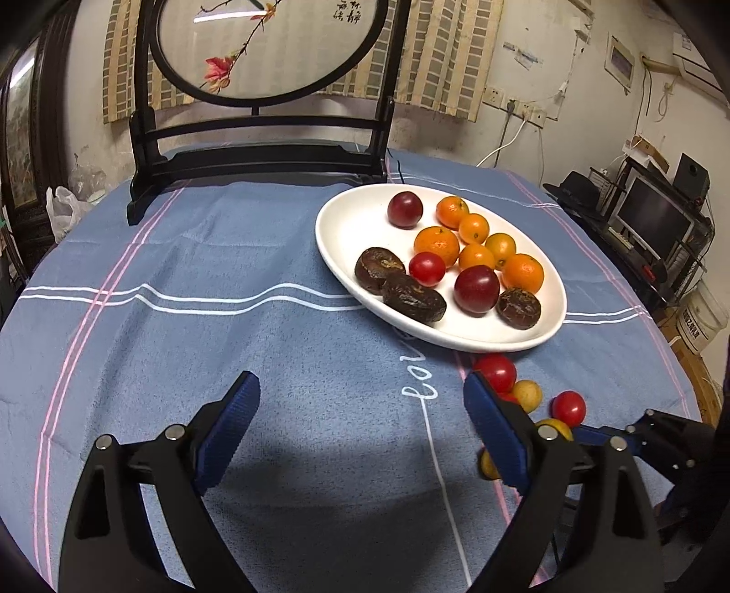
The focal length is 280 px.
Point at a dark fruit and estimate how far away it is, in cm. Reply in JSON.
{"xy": [477, 285], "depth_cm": 20.5}
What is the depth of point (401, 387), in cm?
17.0
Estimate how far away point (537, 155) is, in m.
0.978
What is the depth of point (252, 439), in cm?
13.2
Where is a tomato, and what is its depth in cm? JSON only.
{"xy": [427, 266], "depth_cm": 22.3}
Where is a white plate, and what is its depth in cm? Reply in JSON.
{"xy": [353, 223], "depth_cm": 28.5}
